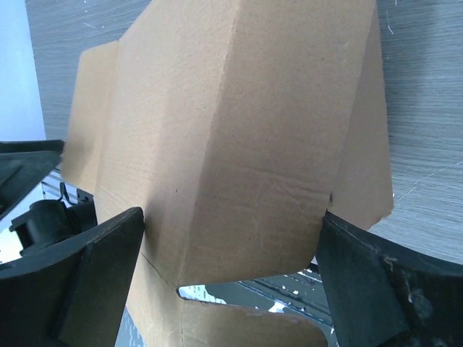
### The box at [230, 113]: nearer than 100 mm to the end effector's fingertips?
yes

